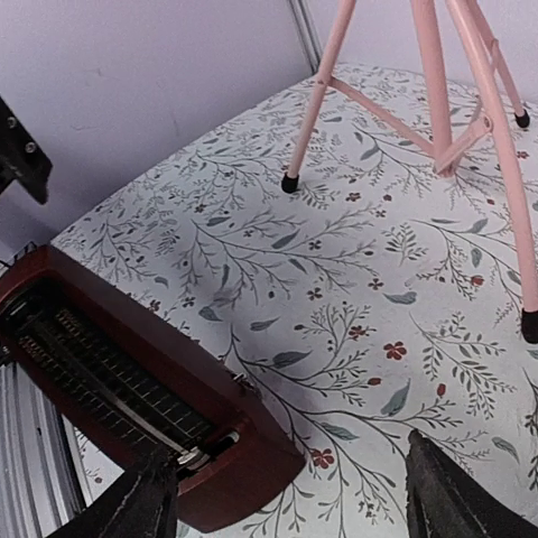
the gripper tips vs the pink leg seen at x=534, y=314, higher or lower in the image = lower
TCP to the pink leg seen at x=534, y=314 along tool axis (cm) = 12.7
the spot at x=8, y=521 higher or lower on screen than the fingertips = lower
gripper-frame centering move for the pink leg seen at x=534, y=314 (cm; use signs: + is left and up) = -17.2, -3.9
